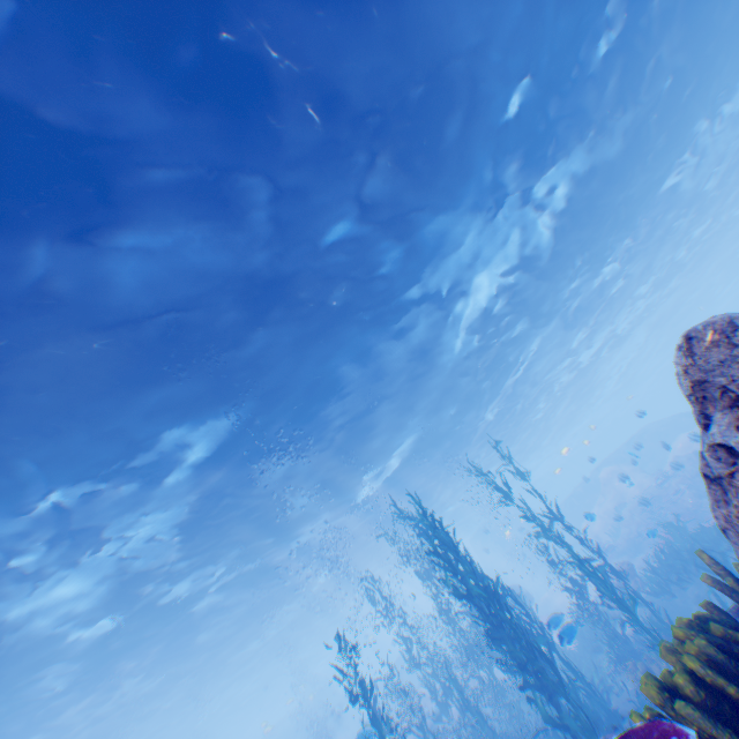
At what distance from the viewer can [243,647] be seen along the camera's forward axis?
28.9 metres

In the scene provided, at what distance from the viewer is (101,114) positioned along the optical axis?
19.8 ft

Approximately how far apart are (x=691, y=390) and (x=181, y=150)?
8515mm

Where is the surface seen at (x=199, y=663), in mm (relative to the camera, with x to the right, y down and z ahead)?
(-11747, 20268, 25484)

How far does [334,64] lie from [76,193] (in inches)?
216

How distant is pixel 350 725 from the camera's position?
38.2 metres

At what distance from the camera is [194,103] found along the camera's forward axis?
663 centimetres

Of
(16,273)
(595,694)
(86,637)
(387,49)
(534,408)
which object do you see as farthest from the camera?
(534,408)

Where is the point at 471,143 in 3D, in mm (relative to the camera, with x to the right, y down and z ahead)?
(2967, -6553, 10727)

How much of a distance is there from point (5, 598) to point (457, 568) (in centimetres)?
1393

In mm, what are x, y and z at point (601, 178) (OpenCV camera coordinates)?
(9917, -8186, 15828)

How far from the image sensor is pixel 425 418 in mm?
21219

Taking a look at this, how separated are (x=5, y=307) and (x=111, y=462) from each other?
17.4ft

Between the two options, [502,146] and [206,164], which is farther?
[502,146]

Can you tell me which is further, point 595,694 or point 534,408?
point 534,408

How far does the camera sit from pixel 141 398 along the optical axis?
981cm

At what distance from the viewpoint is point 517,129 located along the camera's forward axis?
37.4 ft

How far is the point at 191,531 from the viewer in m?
15.0

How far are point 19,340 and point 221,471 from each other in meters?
7.79

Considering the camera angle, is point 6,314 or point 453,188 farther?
point 453,188

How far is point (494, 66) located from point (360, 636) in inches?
3049

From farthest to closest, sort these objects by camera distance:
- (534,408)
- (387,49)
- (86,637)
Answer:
(534,408), (86,637), (387,49)

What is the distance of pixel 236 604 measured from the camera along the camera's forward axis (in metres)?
22.6
